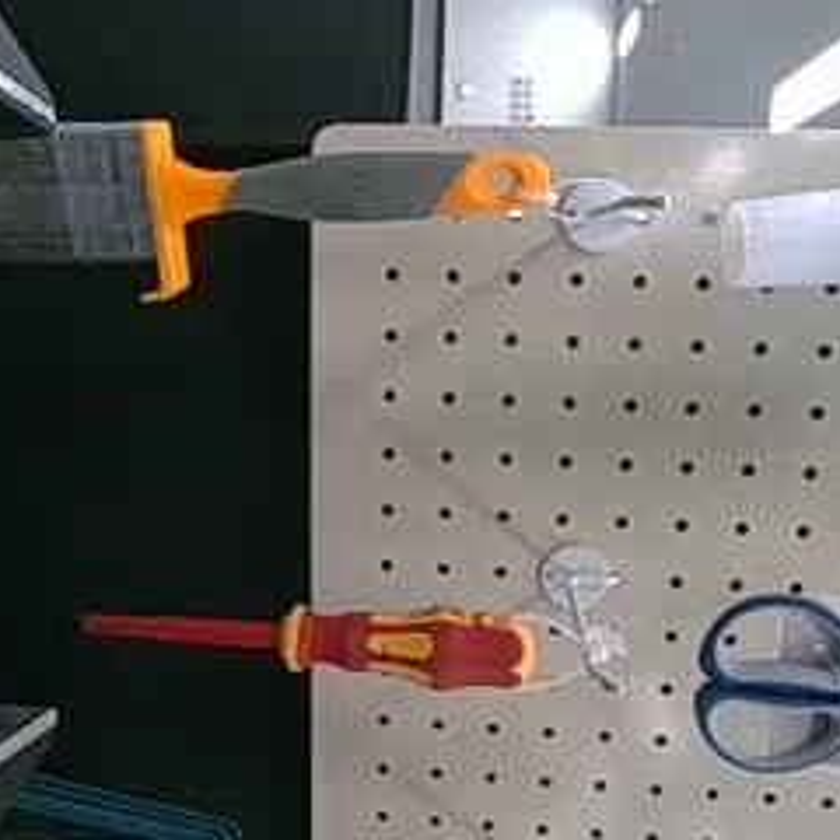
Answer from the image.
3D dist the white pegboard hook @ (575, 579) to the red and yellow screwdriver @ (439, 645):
4.3 in
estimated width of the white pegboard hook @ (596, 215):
1.2 in
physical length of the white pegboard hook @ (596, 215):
1.9 in
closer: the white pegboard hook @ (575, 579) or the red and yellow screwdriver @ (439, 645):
the red and yellow screwdriver
